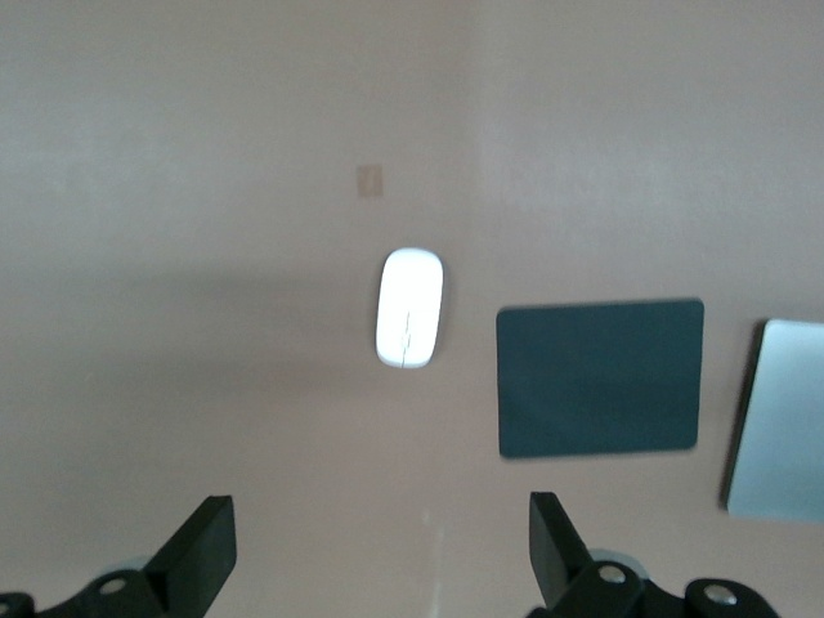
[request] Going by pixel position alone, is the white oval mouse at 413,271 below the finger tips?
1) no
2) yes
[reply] 1
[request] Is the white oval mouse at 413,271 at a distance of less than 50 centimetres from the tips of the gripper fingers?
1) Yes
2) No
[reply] 1
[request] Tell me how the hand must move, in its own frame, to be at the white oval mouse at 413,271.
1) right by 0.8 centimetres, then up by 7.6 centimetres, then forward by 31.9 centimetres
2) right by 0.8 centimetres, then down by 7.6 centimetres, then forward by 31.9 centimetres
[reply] 1
